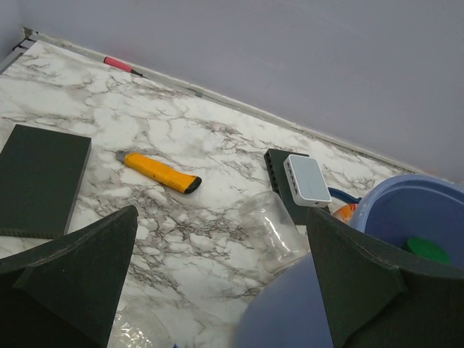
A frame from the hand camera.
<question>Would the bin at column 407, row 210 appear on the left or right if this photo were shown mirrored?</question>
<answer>left</answer>
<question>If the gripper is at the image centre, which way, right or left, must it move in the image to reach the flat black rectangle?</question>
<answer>left</answer>
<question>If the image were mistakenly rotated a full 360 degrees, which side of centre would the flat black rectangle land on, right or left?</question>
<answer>left</answer>
